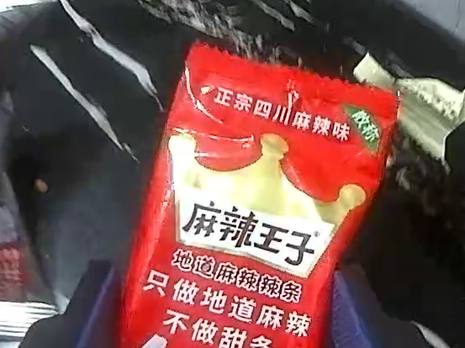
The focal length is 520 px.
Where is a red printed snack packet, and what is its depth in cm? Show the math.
Location: (256, 287)
Opposite edges: (124, 279), (323, 339)
Size in the image = √((323 − 124)² + (339 − 279)²) = 208 px
Physical size ≈ 4.9 cm
Distance = focal length × physical size / size in the image = 520 × 4.9 / 208 = 12.2 cm
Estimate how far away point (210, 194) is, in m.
0.12
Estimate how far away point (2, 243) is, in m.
0.13
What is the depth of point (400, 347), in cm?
8.5
